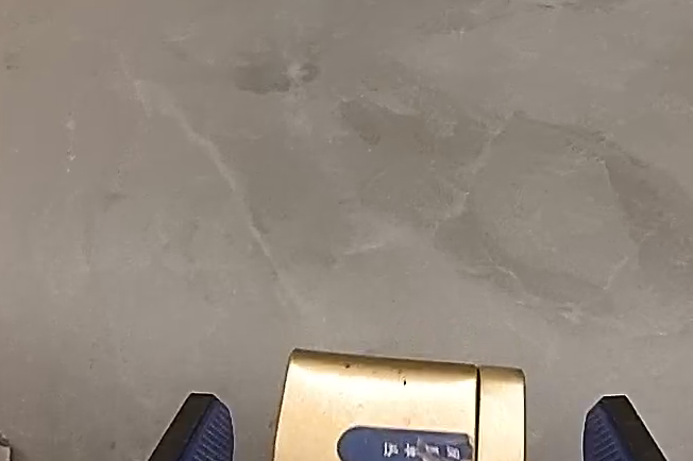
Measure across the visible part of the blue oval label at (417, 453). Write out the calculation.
Physical size ≈ 2.7 cm
Edges: (336, 447), (471, 457)
Apparent size = √((471 − 336)² + (457 − 447)²) = 135 px
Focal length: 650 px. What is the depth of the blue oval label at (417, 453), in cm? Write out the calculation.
Depth = focal length × physical size ÷ apparent size = 650 × 2.7 ÷ 135 = 13.0 cm
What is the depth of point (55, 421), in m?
0.168
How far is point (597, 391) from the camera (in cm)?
18.5
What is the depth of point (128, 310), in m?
0.193
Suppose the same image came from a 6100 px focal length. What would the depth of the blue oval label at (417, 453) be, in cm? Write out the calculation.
Depth = focal length × physical size ÷ apparent size = 6100 × 2.7 ÷ 135 = 122.0 cm
